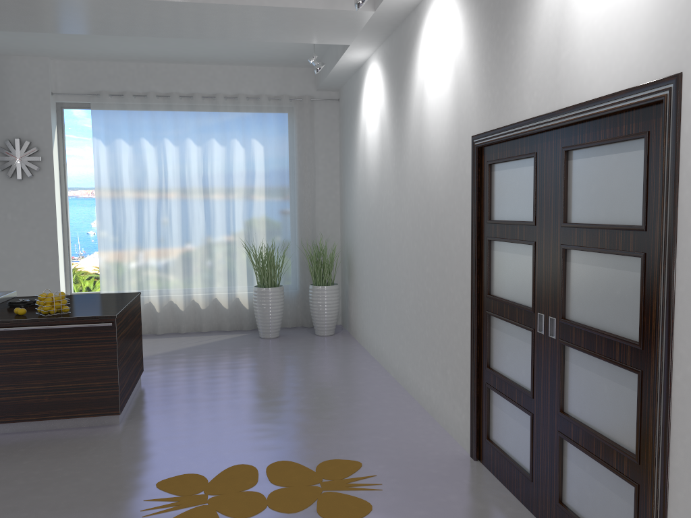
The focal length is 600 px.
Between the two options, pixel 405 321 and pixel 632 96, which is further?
pixel 405 321

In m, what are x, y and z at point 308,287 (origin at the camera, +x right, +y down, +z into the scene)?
(-0.50, 0.39, 8.14)

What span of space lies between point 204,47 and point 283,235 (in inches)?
99.7

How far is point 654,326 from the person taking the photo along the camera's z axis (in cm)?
220

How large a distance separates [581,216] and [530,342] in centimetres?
80

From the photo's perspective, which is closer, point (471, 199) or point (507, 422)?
point (507, 422)

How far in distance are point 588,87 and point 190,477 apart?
10.0 feet

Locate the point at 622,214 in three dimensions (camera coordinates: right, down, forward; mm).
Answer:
(1106, -179, 2389)

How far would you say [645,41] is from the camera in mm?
2177

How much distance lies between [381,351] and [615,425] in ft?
12.4

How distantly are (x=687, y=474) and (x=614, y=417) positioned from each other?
45 centimetres

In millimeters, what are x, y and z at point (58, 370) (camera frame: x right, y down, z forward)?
(-2111, 821, 4400)

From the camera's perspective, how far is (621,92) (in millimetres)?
2303

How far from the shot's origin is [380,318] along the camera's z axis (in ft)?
20.2

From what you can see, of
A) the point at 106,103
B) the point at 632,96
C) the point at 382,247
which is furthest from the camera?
the point at 106,103

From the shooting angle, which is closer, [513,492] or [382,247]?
[513,492]

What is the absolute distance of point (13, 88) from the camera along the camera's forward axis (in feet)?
23.7

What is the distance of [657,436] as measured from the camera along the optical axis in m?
2.17

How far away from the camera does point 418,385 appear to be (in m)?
4.98

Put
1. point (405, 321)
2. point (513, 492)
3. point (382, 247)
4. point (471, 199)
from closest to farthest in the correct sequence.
point (513, 492)
point (471, 199)
point (405, 321)
point (382, 247)

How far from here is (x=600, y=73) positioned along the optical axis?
2.44m

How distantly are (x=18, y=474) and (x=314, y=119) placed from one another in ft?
18.6

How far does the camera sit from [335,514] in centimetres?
317
